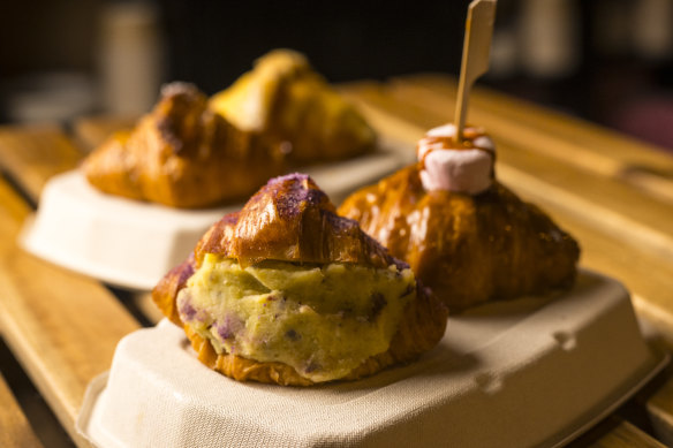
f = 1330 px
Ignore everything else; how wide is the croissant with skewer at [463, 224], in centimetres? 8.6 centimeters
how long is the yellow creamy filling at [297, 311] actually, not in the image
Use centimetres. 7.9 centimeters
what is distance between the croissant with skewer at [463, 224] and the croissant at [297, 294]
Use centimetres. 9.1 centimeters
